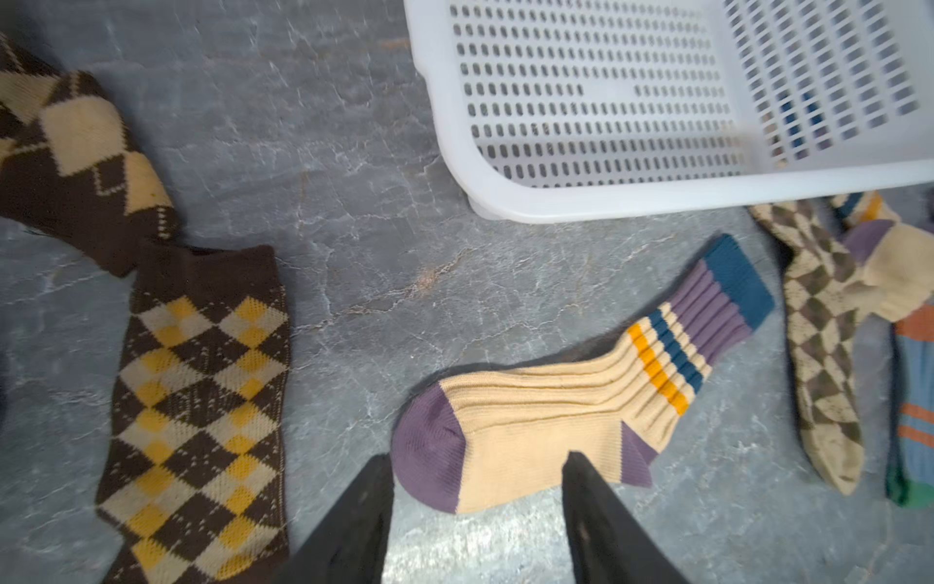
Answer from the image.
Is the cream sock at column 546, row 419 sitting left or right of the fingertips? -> right
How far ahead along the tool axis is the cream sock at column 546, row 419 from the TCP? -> 98 millimeters
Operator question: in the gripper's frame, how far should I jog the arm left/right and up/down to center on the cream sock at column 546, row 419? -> right 51 millimeters; down 86 millimeters
